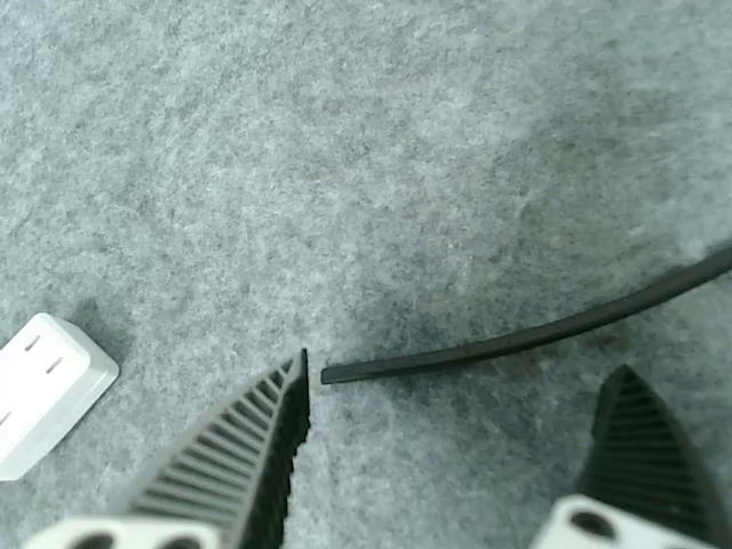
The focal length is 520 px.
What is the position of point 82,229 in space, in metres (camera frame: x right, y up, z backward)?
(-0.110, 0.018, -0.203)

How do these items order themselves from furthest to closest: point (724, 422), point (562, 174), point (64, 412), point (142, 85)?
point (142, 85) > point (64, 412) > point (562, 174) > point (724, 422)

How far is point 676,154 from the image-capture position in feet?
0.472

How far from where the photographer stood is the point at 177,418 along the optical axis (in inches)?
6.90

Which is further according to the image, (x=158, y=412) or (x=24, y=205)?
(x=24, y=205)

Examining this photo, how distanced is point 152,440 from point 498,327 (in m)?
0.121

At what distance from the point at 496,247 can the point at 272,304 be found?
0.075 meters

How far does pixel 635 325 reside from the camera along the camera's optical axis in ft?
0.451

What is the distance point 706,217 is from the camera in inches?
5.43

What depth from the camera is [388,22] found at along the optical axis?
7.15 inches

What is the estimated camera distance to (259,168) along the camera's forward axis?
0.185 meters

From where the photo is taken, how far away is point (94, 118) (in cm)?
21.5

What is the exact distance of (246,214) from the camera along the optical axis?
183mm

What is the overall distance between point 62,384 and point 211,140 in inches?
3.90

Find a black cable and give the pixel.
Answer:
[538, 332]

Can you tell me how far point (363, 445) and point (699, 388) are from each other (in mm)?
90

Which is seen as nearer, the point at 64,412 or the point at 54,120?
the point at 64,412

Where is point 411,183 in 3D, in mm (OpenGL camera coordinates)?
(15, 30, -167)
